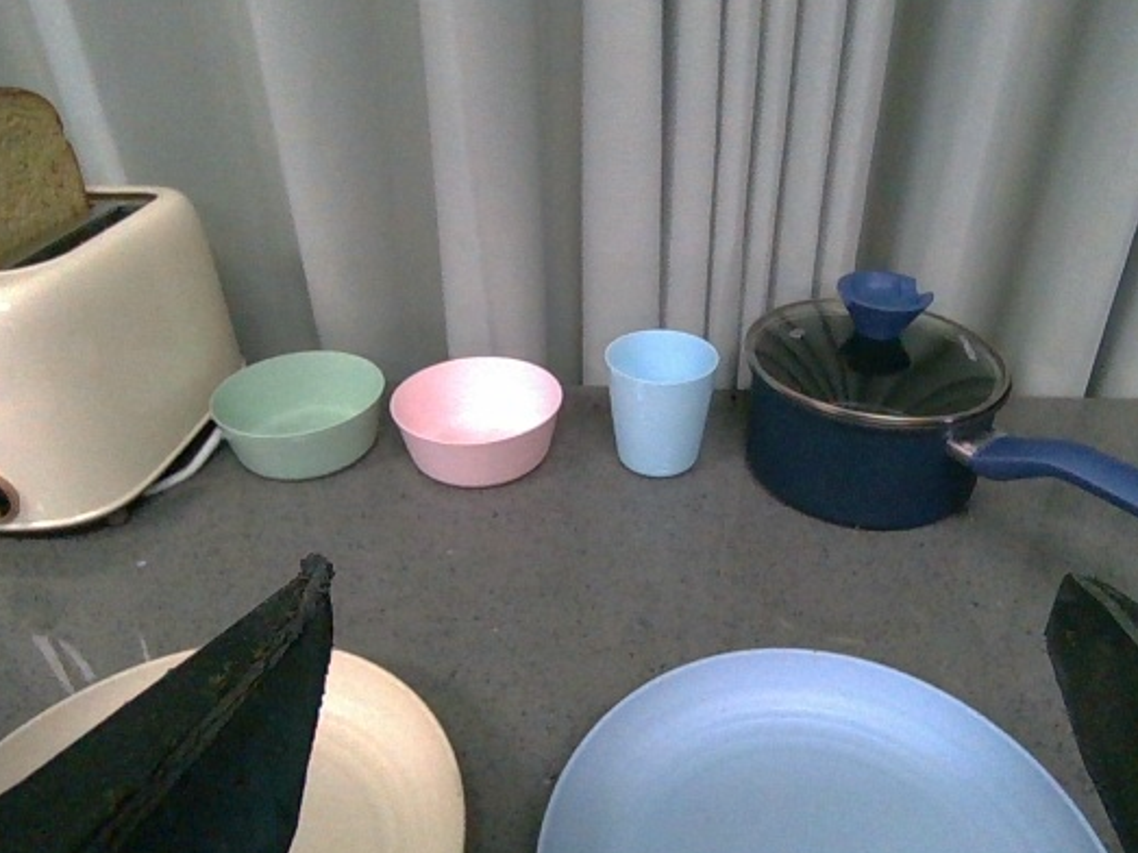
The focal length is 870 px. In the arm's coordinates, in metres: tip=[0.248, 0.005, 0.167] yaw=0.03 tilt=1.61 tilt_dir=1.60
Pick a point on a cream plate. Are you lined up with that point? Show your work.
Cream plate: at (384, 797)
Spot straight below the gripper: below the image
Offset right in the image: about -0.111 m
Offset up in the image: about 0.167 m
Image right, in the arm's axes = (cos(yaw), sin(yaw)) = (cos(0.03), sin(0.03)) = (1.000, 0.030)
Image up, in the arm's axes = (-sin(yaw), cos(yaw)) = (-0.030, 1.000)
Move = offset right * image right + offset up * image up = -0.111 * (1.000, 0.030) + 0.167 * (-0.030, 1.000) = (-0.116, 0.164) m
Target = tip + move = (0.248, 0.005) + (-0.116, 0.164) = (0.132, 0.169) m
Length of the move = sqrt((-0.116)^2 + 0.164^2) = 0.201 m
Lined up (within 0.02 m)? 0.201 >= 0.02, so no
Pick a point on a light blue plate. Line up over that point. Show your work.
Light blue plate: at (830, 797)
Spot straight below the gripper: below the image
Offset right in the image: about 0.080 m
Offset up in the image: about 0.178 m
Image right, in the arm's axes = (cos(yaw), sin(yaw)) = (cos(0.03), sin(0.03)) = (1.000, 0.030)
Image up, in the arm's axes = (-sin(yaw), cos(yaw)) = (-0.030, 1.000)
Move = offset right * image right + offset up * image up = 0.080 * (1.000, 0.030) + 0.178 * (-0.030, 1.000) = (0.075, 0.180) m
Target = tip + move = (0.248, 0.005) + (0.075, 0.180) = (0.323, 0.185) m
Length of the move = sqrt(0.075^2 + 0.180^2) = 0.195 m
Lined up before the move (within 0.02 m)? 0.195 >= 0.02, so no
